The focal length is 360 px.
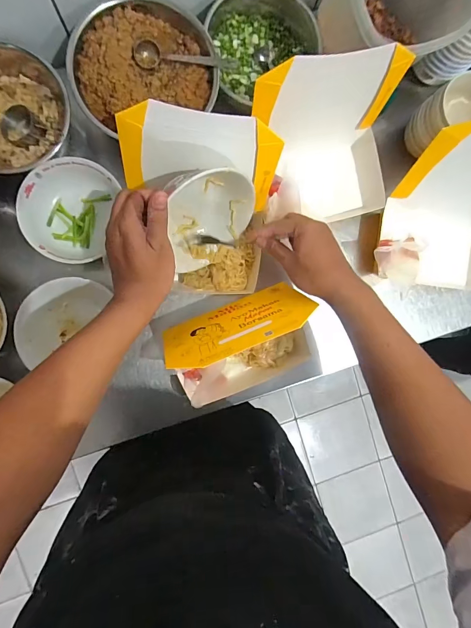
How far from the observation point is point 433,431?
1.217 ft

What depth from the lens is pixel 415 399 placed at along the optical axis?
0.387 metres

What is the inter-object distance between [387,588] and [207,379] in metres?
1.414

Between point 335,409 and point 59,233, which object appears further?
point 335,409

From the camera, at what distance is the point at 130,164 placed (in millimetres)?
467

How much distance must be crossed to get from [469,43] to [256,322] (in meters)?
0.515

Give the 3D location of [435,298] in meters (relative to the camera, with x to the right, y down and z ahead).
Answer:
(0.364, -0.029, 0.645)

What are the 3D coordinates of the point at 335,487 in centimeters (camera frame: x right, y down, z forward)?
(42.1, 73.5, 150.3)

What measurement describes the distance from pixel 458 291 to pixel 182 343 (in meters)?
0.510

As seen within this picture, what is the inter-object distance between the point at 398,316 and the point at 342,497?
1.148 metres

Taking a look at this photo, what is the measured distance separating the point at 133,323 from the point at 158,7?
434 millimetres

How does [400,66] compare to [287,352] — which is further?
[287,352]

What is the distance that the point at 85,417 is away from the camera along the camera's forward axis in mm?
361

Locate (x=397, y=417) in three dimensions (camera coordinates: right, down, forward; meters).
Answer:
(0.181, 0.115, 0.396)

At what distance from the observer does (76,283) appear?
51.9 cm

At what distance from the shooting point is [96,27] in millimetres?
468

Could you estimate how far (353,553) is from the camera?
4.785 feet

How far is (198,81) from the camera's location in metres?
0.490

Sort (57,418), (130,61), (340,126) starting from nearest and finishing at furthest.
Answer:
(57,418) → (130,61) → (340,126)

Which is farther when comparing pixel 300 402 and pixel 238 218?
pixel 300 402

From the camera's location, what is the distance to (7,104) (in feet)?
1.724

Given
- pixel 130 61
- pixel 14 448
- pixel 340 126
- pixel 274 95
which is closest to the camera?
pixel 14 448

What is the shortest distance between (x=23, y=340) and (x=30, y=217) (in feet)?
0.593
